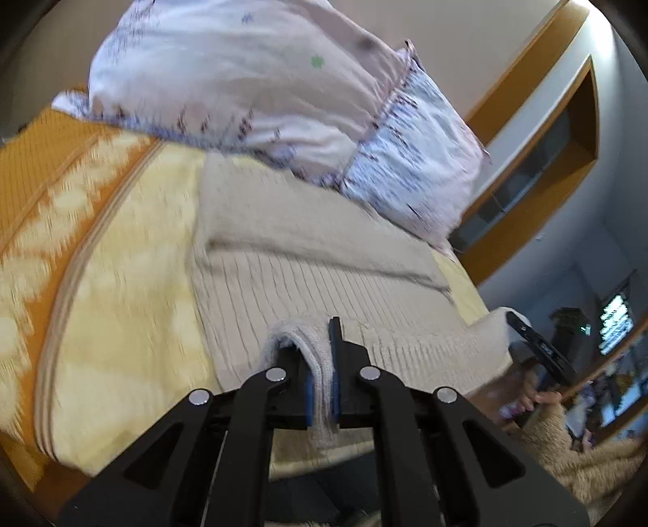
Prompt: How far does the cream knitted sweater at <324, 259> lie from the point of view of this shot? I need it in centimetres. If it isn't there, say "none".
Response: I'd say 31.7 cm.

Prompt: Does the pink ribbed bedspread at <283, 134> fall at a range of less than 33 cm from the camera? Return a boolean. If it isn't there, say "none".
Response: none

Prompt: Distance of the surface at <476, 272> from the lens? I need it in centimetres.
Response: Approximately 170.8 cm.

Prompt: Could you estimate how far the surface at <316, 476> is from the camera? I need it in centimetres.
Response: 13.6 cm.

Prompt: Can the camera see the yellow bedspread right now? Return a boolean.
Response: True

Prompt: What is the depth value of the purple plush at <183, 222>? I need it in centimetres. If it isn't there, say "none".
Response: none

